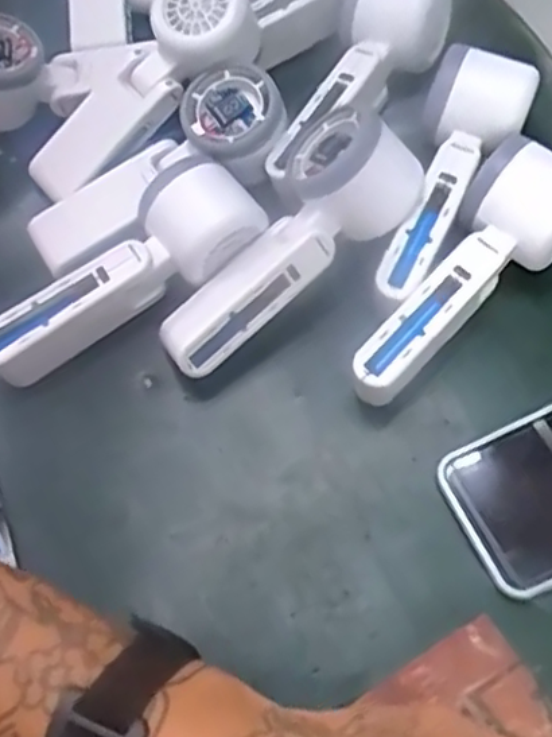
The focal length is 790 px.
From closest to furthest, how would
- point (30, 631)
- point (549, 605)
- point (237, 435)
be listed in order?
point (30, 631) < point (549, 605) < point (237, 435)

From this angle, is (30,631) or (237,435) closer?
(30,631)

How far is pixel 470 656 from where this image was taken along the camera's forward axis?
340mm

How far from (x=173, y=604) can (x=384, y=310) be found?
0.587 ft

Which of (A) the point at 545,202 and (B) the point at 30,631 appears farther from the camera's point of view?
(A) the point at 545,202

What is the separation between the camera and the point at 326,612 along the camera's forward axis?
0.39 metres

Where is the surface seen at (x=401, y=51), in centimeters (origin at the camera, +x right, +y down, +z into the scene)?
(7.6, -19.0, 46.4)

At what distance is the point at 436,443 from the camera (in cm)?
41.0

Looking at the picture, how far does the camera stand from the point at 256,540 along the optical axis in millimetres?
401

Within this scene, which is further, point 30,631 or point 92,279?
point 92,279

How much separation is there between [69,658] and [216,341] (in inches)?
6.54

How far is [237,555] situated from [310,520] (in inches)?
1.57

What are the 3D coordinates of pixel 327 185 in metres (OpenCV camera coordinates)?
(0.027, -0.094, 0.402)

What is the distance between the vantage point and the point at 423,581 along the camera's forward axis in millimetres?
390

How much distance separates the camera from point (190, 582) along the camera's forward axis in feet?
1.31

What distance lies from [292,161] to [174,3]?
11.0 centimetres

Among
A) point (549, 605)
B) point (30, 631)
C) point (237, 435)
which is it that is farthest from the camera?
point (237, 435)

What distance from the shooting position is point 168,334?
0.42 m

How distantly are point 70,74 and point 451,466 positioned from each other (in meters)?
0.33

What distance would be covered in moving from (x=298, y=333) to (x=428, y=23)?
0.21 metres

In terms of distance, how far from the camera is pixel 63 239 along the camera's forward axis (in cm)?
44.6

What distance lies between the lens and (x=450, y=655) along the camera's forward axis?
0.34 meters

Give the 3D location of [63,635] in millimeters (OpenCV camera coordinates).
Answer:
(-81, 101, 309)
